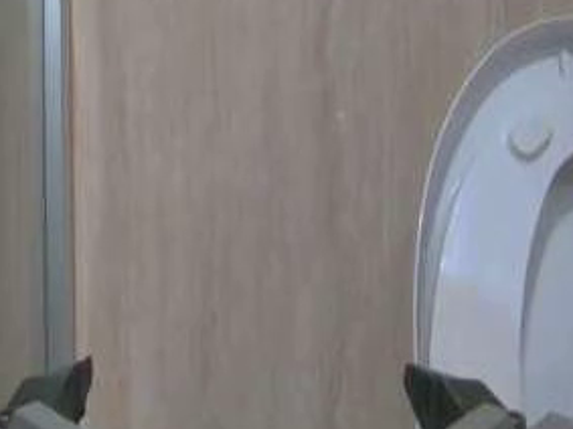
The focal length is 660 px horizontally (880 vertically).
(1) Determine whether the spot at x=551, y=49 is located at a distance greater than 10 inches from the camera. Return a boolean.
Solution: True
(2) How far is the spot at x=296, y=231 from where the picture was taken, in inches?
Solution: 37.1 inches
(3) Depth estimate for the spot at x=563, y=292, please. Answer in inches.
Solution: 26.6 inches
